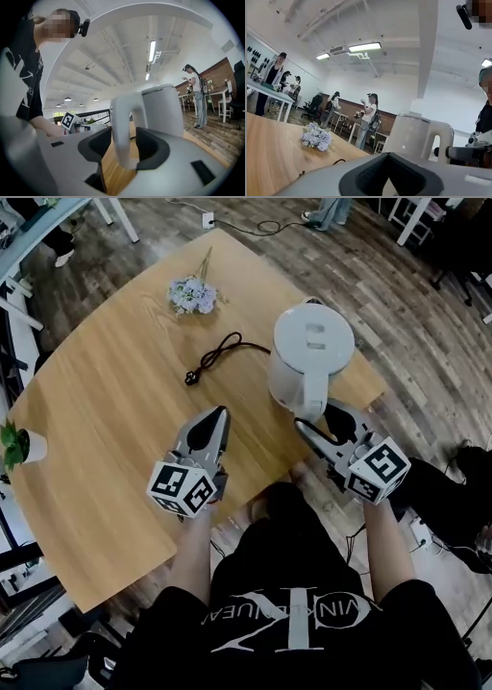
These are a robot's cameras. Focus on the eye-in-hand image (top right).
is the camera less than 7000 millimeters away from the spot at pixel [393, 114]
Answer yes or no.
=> yes
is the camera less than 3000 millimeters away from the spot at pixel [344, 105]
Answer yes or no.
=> no
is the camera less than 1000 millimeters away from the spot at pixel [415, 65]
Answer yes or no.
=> no
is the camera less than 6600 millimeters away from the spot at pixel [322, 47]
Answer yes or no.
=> yes
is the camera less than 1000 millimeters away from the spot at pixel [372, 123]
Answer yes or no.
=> no
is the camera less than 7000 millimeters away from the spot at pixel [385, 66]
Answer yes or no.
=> yes
